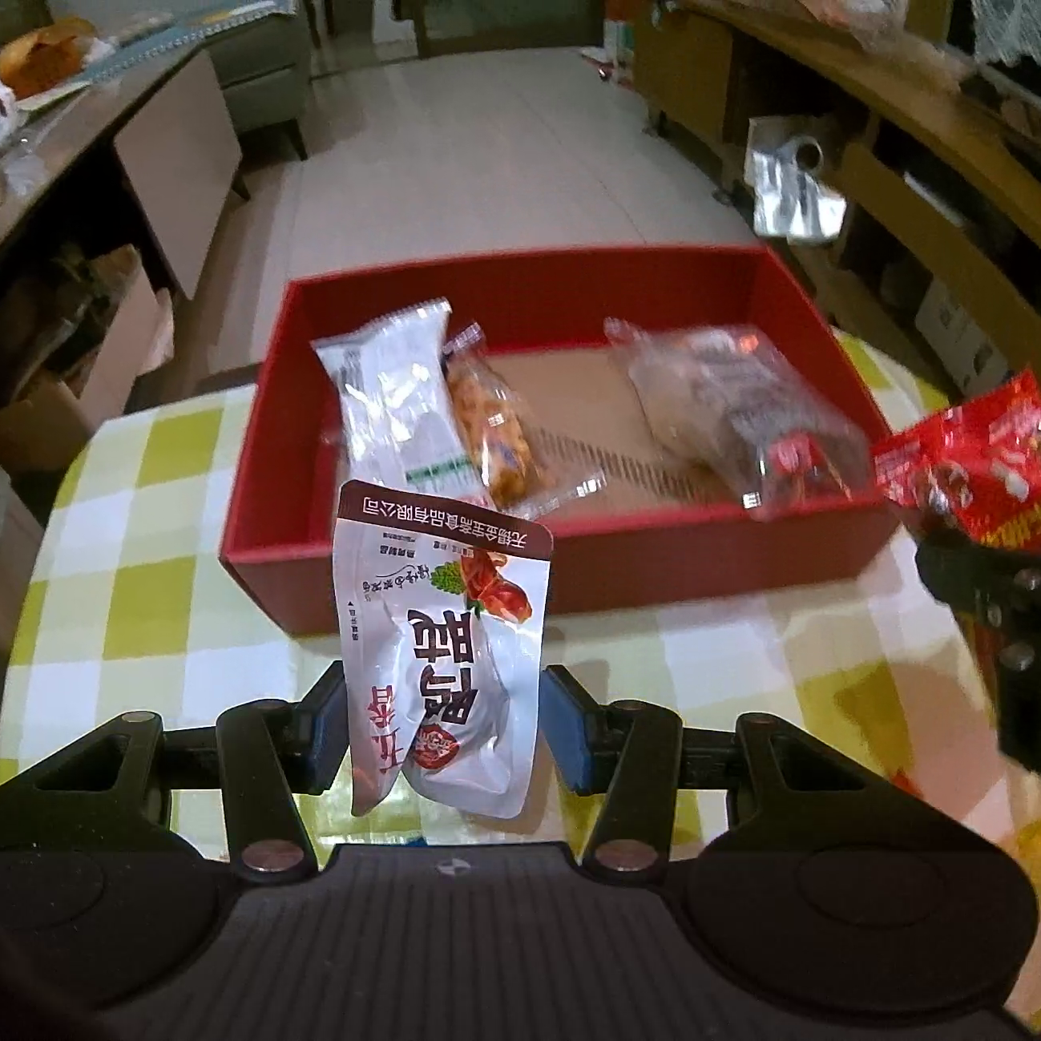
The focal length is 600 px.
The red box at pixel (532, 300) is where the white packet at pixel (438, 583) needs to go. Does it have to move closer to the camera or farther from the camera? farther
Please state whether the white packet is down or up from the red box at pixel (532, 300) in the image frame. down
